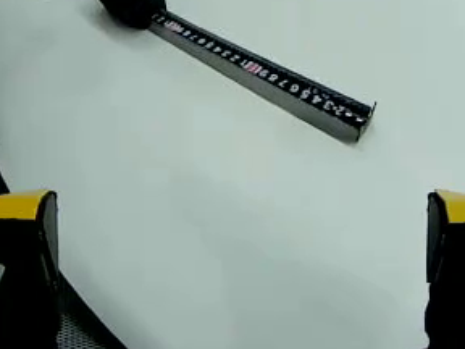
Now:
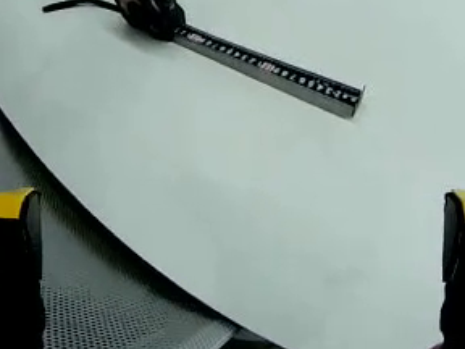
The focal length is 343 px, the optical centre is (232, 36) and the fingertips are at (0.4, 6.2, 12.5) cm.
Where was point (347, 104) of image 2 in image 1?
[351, 125]
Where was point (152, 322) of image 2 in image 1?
out of view
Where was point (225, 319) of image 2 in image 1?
out of view
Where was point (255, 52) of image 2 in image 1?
[239, 47]
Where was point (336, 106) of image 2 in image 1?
[336, 127]
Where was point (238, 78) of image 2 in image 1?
[218, 79]
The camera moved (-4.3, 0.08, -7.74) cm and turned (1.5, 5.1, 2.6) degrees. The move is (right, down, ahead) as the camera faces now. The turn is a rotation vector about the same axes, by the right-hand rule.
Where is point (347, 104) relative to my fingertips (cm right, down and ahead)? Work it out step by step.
Same point in image 1: (351, 125)
Lens distortion: large, but it has little effect on this depth
With the camera's turn undone = (351, 125) rotated by (-1.5, -5.1, -2.6) degrees = (322, 127)
Parallax in x = 322 - 347 = -25 px
Pixels from centre = 322 - 232 = 90 px
Depth = (focal length * move right - pixels from centre * move ahead) / parallax = (343 * (-4.3) - 90 * (-7.74)) / (-25) = (-1474.9 - (-696.6)) / (-25) = -778.3 / (-25) = 31.1 cm
Right of the camera ~ 11.1 cm
Down from the camera ~ 6.5 cm
From the fingertips = (right, down, depth) - fingertips = (11.1, 6.5, 31.1) - (0.4, 6.2, 12.5) = (10.7, 0.3, 18.6) cm
Would the fingertips close on that exact spot? no
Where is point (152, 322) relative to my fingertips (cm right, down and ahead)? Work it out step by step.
Same point in image 1: out of view, so can't triangulate
Estimated depth ~ 18.7 cm
Right of the camera ~ -6.1 cm
Down from the camera ~ 21.7 cm
From the fingertips = (right, down, depth) - fingertips = (-6.1, 21.7, 18.7) - (0.4, 6.2, 12.5) = (-6.5, 15.5, 6.2) cm
Would the fingertips close on that exact spot? no
